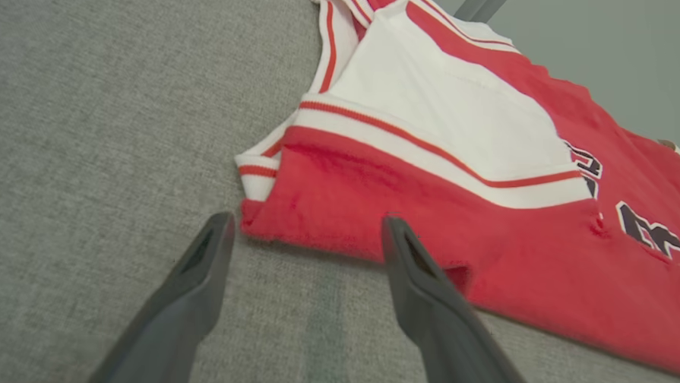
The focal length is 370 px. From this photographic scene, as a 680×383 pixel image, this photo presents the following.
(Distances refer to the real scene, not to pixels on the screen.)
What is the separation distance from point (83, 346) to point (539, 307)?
0.154 meters

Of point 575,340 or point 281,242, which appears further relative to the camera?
point 575,340

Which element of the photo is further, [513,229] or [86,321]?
[513,229]

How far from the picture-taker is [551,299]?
0.507 feet

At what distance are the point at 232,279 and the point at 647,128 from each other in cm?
98.4

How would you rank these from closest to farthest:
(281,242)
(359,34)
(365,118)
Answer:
1. (281,242)
2. (365,118)
3. (359,34)

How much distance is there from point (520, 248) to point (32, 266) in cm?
16.5

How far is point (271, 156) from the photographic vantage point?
0.412 feet

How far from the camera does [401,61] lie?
0.186m

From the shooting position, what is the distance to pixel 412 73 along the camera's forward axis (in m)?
0.184

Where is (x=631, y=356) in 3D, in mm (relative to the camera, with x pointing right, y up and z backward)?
(127, -72, -169)

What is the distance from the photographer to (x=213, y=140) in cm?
12.5

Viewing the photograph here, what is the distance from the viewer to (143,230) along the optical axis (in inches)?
3.88

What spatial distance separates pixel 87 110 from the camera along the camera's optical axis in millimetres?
108

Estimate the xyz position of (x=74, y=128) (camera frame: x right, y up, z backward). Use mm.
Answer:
(-79, 19, -103)

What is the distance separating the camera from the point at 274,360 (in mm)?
99

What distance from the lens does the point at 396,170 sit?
0.443 ft

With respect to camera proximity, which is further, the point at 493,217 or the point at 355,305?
the point at 493,217

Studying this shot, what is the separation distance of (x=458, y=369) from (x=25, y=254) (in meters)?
0.101

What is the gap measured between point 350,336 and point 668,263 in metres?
0.220

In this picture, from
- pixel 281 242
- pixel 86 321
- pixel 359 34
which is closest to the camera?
pixel 86 321

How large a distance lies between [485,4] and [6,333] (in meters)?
0.710

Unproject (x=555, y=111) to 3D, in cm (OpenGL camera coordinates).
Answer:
(15.4, 5.7, -28.7)
